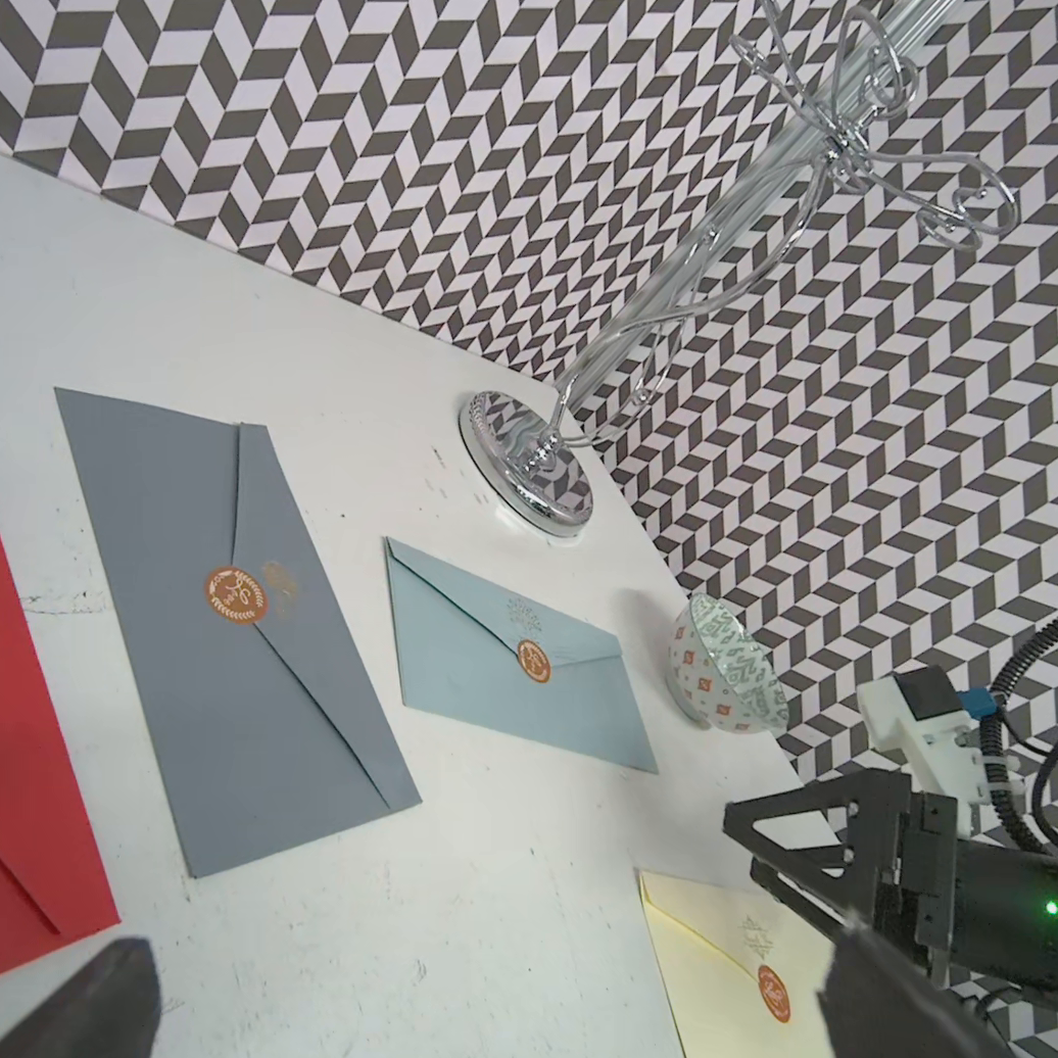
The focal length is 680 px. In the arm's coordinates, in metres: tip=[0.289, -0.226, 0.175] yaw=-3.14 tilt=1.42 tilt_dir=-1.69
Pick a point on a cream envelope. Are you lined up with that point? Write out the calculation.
Cream envelope: at (722, 1008)
Where the gripper would land if lowered vertically: below the image
Error right in the image ≈ 0.315 m
Error up in the image ≈ 0.117 m
Image right, in the arm's axes = (cos(yaw), sin(yaw)) = (cos(-3.14), sin(-3.14)) = (-1.000, -0.002)
Image up, in the arm's axes = (-sin(yaw), cos(yaw)) = (0.002, -1.000)
Move = error right × image right + error up × image up = 0.315 × (-1.000, -0.002) + 0.117 × (0.002, -1.000) = (-0.315, -0.118) m
Goal = tip + move = (0.289, -0.226) + (-0.315, -0.118) = (-0.026, -0.344) m
Distance to move = √((-0.315)² + (-0.118)²) = 0.336 m
Lined up (within 0.02 m)? 0.336 ≥ 0.02, so no
